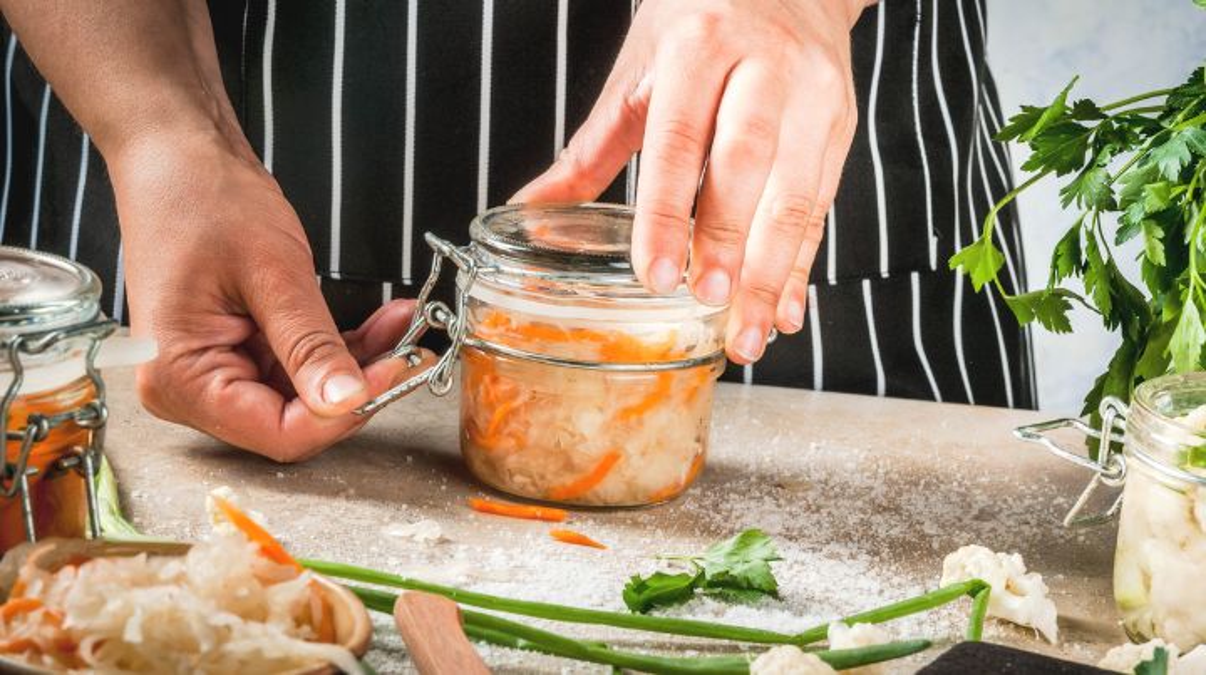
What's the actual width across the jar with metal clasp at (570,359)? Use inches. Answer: 3.7 inches
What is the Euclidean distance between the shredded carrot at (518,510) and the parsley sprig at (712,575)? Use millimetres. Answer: 85 millimetres
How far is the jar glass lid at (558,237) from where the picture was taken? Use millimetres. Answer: 729 millimetres
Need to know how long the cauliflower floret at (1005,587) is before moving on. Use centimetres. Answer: 4.0 centimetres
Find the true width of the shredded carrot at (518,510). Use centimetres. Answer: 0.4 centimetres
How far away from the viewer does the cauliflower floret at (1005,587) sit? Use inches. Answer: 26.4 inches
